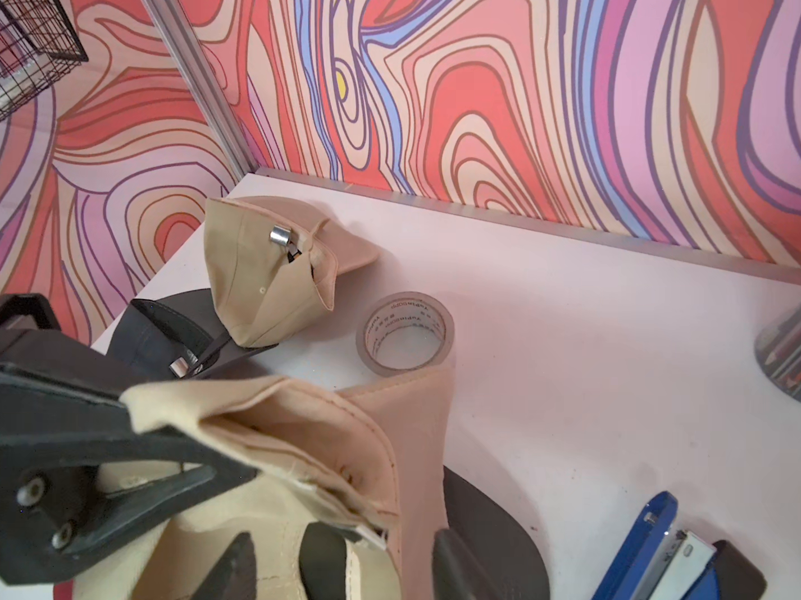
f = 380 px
Input: Sideways, where's the tape roll at pixel (405, 310) compared to the fingertips? Measure in centimetres. Digits only. Count left as positive.
Output: -5.9
Input: How far should the end effector advance along its axis to be level with the tape roll at pixel (405, 310)? Measure in centimetres. Digits only.
Output: 31.9
Input: the depth at the stapler at pixel (678, 592)? Measure in centimetres. Digits only.
Output: 24.2
